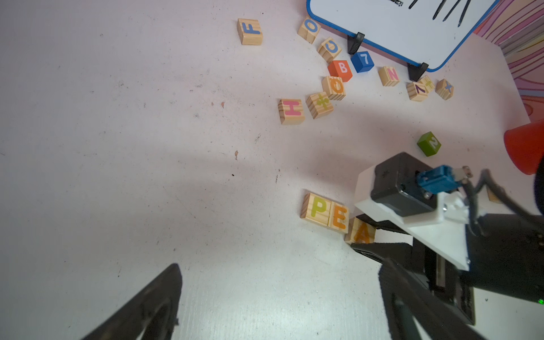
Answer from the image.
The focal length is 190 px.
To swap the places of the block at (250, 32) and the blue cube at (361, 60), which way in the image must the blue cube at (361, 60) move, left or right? left
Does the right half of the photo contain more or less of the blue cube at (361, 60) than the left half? more
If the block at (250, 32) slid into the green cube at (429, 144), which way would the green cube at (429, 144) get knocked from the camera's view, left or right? right
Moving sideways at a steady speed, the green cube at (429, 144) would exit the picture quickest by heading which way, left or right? right
